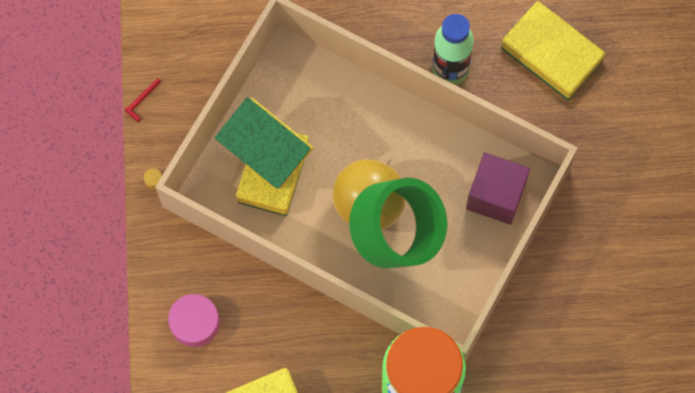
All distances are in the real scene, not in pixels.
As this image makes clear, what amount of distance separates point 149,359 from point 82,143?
1.093 m

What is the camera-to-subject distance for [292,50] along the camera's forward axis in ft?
6.568

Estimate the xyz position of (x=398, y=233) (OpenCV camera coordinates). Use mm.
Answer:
(57, 42, 1936)

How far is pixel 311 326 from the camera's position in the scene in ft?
6.264

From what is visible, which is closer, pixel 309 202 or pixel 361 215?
pixel 361 215

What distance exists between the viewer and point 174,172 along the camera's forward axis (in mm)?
1900

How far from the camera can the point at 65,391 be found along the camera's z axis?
2811 millimetres

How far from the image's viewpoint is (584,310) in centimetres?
191.0

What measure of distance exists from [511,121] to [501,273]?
16.9 cm

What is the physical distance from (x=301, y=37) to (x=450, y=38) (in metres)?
0.210

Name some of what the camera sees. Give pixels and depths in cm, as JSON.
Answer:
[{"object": "bottle", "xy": [453, 49], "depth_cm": 189.8}, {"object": "cap", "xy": [152, 178], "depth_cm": 194.8}]

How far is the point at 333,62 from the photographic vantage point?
1.997 m

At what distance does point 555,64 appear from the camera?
1.968m

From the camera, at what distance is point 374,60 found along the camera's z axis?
1.950 metres

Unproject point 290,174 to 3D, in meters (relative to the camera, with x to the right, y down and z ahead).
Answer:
(-0.062, -0.024, 1.892)

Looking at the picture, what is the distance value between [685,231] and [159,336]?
0.595 meters
